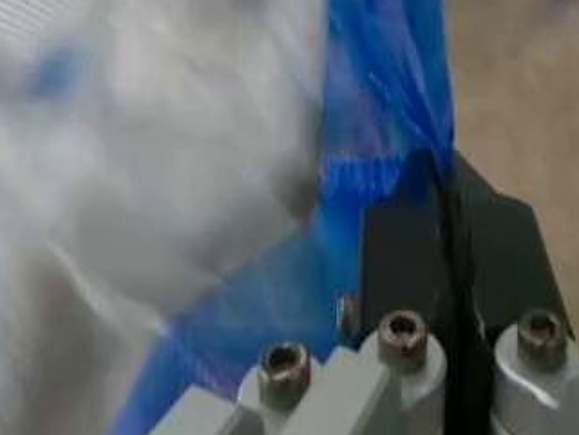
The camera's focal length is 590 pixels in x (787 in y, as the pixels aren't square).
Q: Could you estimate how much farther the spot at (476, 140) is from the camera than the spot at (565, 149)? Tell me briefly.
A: by 8.9 cm
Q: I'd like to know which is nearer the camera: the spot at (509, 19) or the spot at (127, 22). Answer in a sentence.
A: The spot at (127, 22) is nearer the lens.
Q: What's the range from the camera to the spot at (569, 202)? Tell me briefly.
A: Around 48.7 cm.
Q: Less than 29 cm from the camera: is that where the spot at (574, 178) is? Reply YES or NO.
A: NO
